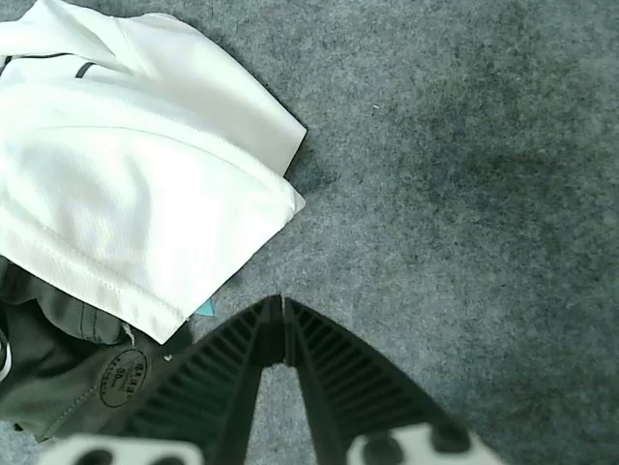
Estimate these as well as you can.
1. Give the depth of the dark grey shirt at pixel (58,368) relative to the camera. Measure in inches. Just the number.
8.7
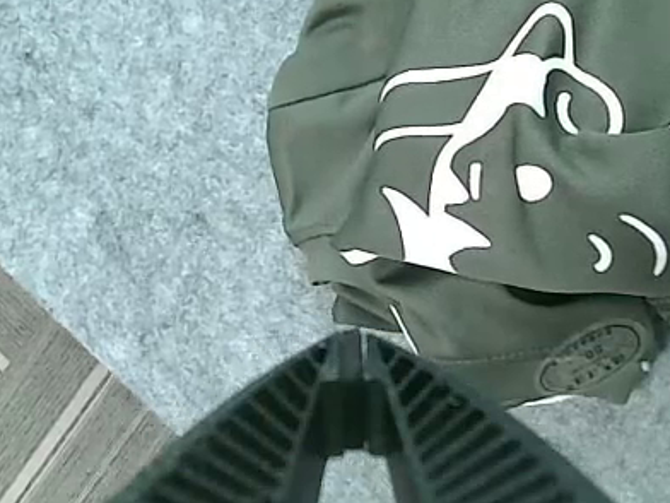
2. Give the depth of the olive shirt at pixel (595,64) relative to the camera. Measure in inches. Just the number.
7.5
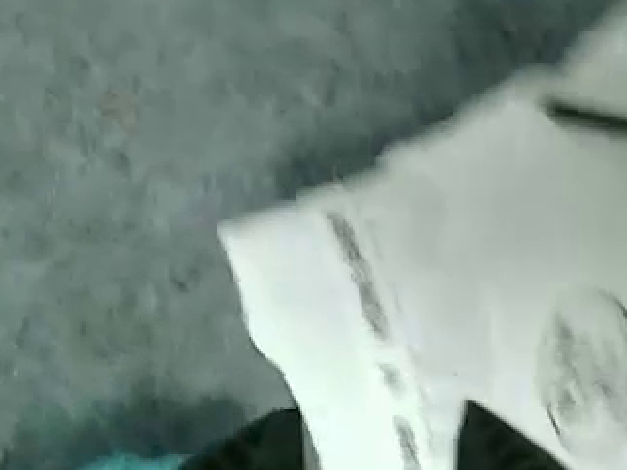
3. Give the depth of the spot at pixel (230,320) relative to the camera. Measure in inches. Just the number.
9.2
